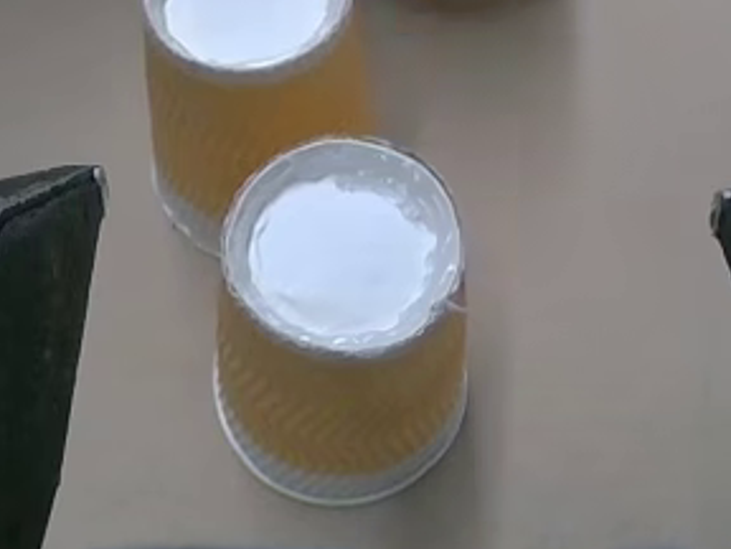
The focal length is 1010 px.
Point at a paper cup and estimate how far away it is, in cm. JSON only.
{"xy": [341, 344], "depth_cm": 20.4}
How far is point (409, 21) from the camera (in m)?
0.350
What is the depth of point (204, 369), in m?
0.280
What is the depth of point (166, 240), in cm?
30.4
